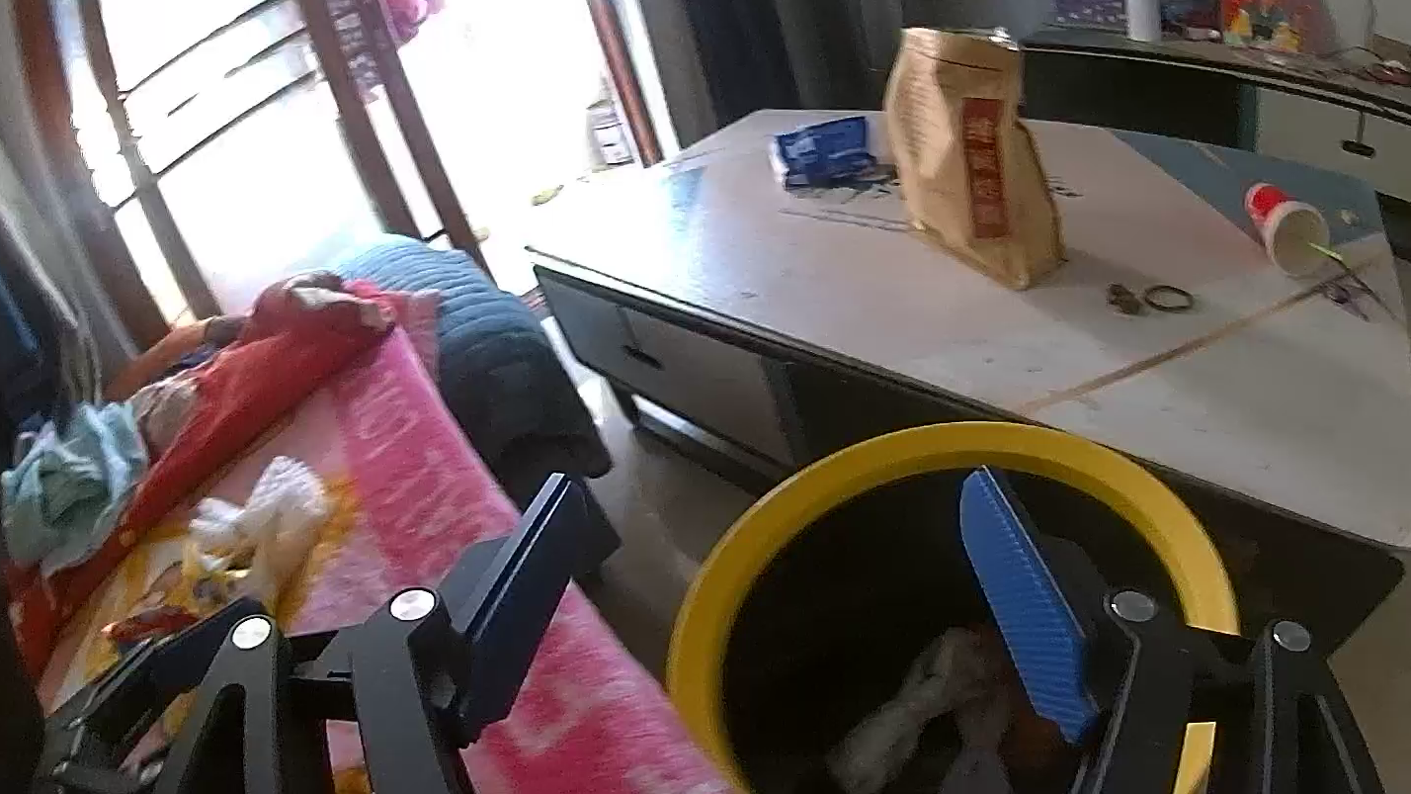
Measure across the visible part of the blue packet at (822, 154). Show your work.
Physical size: about 15.1 cm
Opposite edges: (773, 165), (867, 144)
Size in pixels = sqrt((867 - 773)^2 + (165 - 144)^2) = 96 px
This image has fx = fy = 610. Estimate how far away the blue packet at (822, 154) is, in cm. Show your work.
Distance from the camera = focal length * physical size / size in pixels = 610 * 15.1 / 96 = 95.9 cm
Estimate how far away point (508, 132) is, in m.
2.414
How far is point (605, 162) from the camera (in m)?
2.973
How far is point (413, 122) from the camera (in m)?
1.456
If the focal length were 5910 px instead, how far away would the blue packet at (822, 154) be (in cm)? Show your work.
Distance from the camera = focal length * physical size / size in pixels = 5910 * 15.1 / 96 = 929.6 cm
